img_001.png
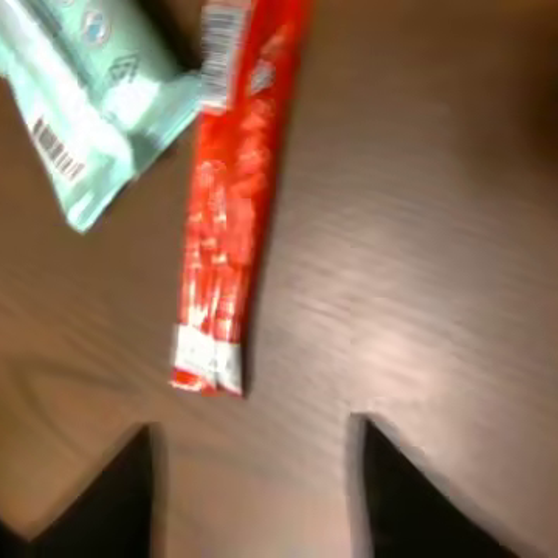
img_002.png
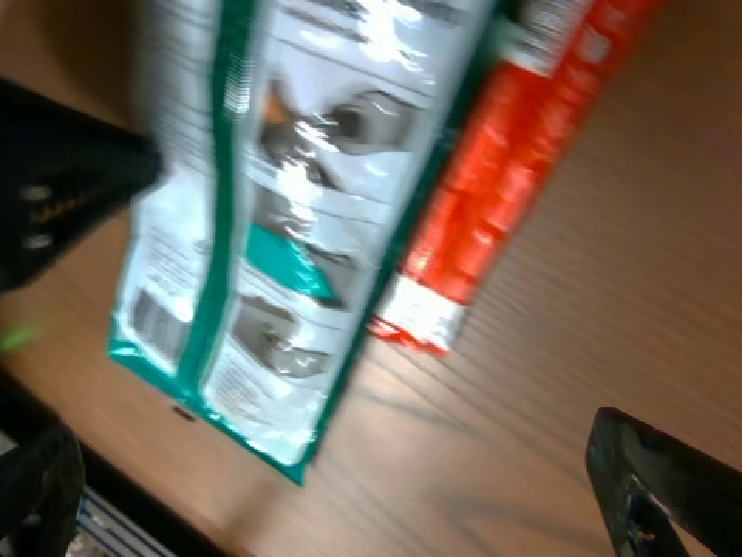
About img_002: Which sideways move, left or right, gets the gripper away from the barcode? Right.
